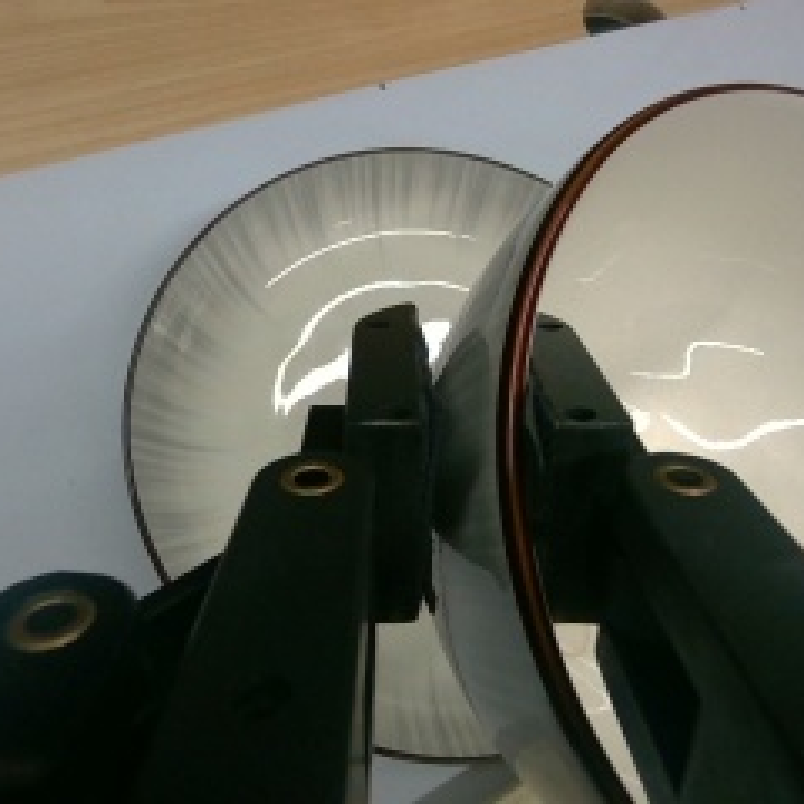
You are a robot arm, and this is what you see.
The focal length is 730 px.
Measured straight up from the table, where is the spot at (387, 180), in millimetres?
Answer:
27 millimeters
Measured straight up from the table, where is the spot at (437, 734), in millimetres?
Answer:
28 millimeters
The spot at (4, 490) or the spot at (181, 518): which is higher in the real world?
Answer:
the spot at (181, 518)
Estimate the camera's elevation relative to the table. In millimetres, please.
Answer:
222 millimeters
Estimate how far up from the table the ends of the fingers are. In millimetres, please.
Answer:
126 millimeters
